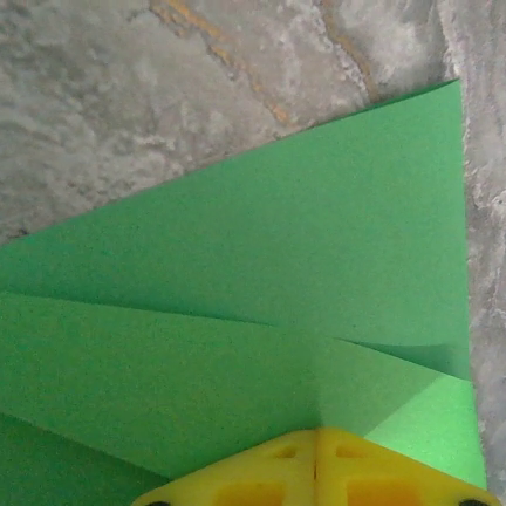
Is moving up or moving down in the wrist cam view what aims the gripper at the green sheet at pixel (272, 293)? up
